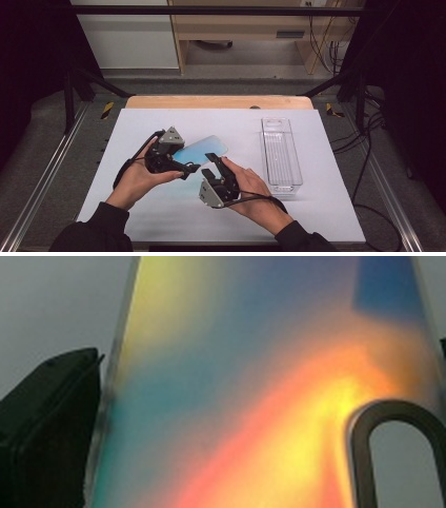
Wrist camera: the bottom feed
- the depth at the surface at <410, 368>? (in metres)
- 0.090 m.
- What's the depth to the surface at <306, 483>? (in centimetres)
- 8.3 cm.
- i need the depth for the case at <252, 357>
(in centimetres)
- 9.3 cm.
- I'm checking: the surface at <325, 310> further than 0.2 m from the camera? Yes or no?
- No.
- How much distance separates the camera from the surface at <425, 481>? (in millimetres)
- 234 mm.
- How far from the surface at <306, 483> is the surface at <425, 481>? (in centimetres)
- 17.7 cm.
